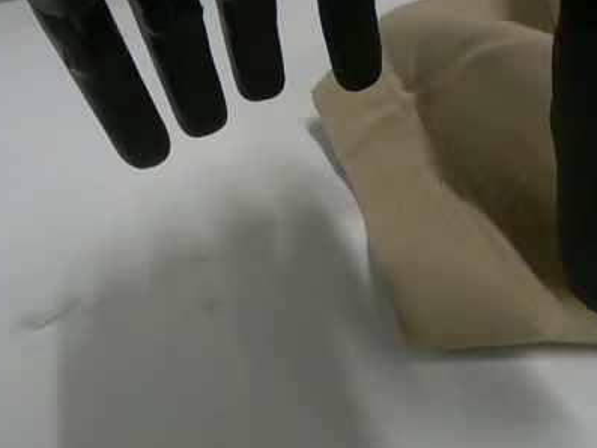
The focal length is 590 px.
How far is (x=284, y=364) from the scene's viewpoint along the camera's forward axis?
15.9 centimetres

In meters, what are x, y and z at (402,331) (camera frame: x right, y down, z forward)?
(0.029, 0.030, 0.160)

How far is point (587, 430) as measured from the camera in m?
0.13

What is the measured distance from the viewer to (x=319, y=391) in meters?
0.15

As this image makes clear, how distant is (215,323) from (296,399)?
3.9 cm

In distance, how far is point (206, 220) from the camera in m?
0.22

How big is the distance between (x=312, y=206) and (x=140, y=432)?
10.0 cm

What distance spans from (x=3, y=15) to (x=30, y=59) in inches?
7.34

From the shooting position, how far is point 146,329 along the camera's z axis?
180mm

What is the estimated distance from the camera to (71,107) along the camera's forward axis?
34.6cm

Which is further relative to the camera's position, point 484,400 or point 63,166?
point 63,166

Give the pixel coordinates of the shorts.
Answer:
[466, 178]

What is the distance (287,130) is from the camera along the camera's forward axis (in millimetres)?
271

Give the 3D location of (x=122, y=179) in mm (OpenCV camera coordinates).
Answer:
(-75, -19, 261)

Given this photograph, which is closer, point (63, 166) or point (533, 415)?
point (533, 415)

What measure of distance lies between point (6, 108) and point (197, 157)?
0.17 m

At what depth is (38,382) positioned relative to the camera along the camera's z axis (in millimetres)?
171

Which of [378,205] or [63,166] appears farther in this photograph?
[63,166]
